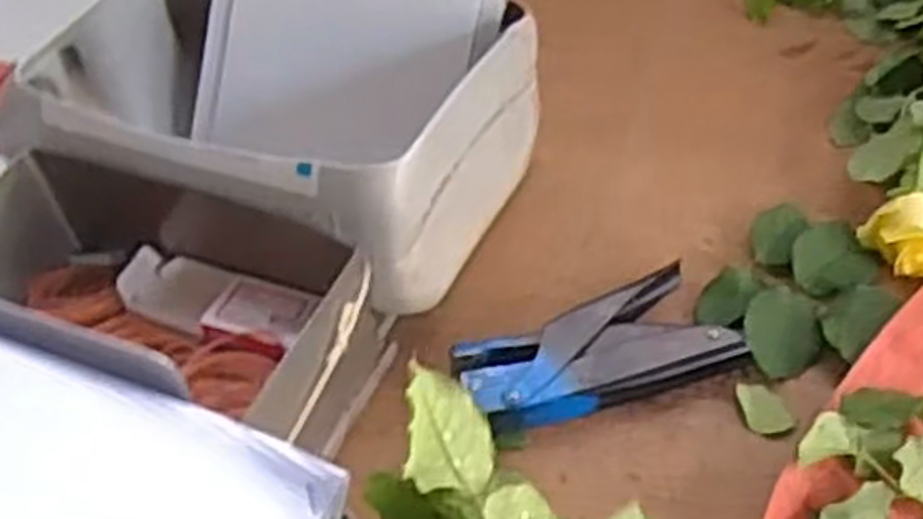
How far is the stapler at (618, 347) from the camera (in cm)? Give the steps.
Edge pixels: (492, 426), (739, 332)
Actual size ≈ 14.2 cm
Size in the image = √((739 - 492)² + (426 - 332)²) = 264 px
Focal length ≈ 1130 px
Depth = focal length · actual size / size in the image = 1130 · 14.2 / 264 = 60.8 cm
